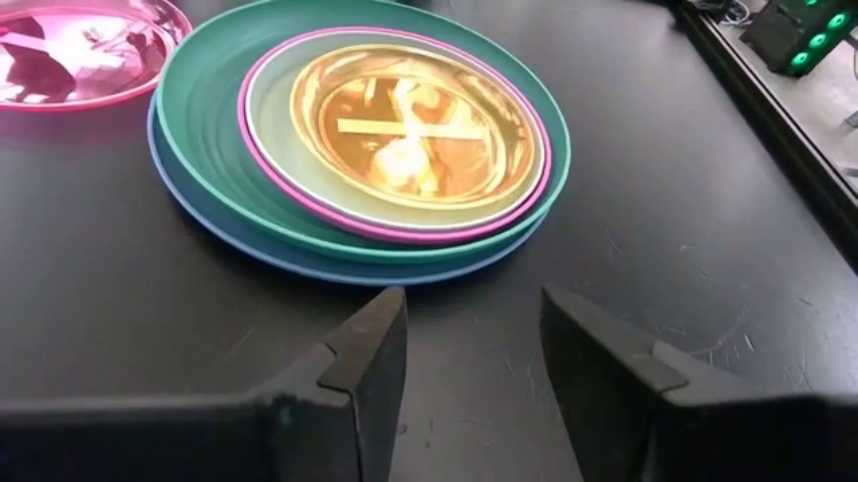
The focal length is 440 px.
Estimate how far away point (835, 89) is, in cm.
283.3
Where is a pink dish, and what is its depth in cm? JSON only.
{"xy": [362, 228], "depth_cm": 20.9}
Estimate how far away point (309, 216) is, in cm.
21.6
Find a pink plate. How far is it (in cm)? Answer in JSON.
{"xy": [87, 48], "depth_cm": 29.2}
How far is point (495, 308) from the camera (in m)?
0.239
